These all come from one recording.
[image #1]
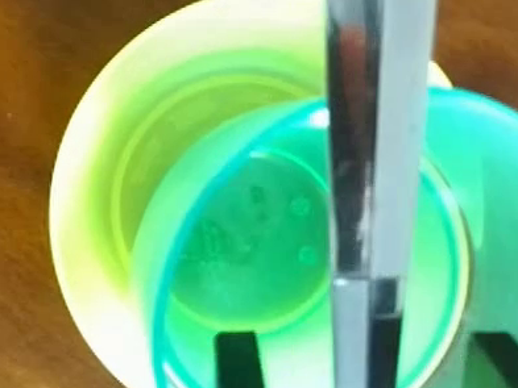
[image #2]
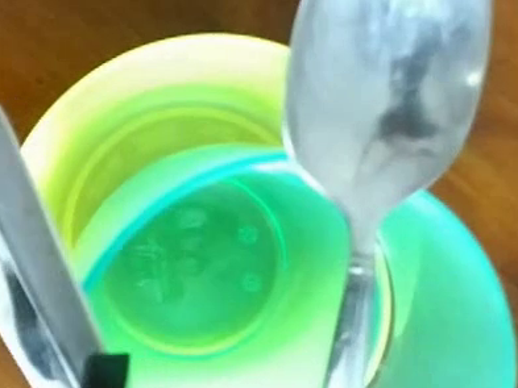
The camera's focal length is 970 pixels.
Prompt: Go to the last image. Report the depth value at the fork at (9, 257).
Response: 161 mm.

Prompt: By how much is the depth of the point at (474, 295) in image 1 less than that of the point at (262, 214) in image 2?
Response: 74 mm.

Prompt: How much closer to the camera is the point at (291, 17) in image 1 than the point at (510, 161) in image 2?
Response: 65 mm.

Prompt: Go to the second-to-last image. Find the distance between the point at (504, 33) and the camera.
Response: 324 mm.

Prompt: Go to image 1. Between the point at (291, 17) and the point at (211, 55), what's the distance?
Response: 25 mm.

